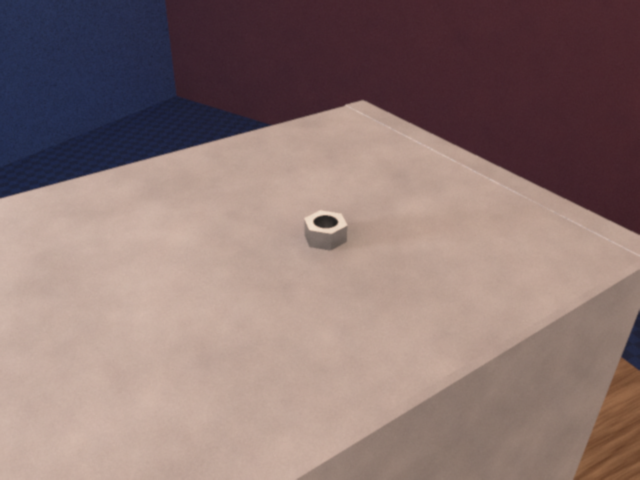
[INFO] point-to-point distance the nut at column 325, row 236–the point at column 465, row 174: 11.8 cm
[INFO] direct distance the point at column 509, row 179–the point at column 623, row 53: 234.1 cm
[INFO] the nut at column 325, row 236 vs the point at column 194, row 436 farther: the nut at column 325, row 236
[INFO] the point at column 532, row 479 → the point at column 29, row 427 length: 26.9 cm
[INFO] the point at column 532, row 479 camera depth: 35.2 cm
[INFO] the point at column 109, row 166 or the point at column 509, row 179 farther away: the point at column 109, row 166
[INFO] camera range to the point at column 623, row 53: 235.8 cm
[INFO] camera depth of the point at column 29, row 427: 21.5 cm
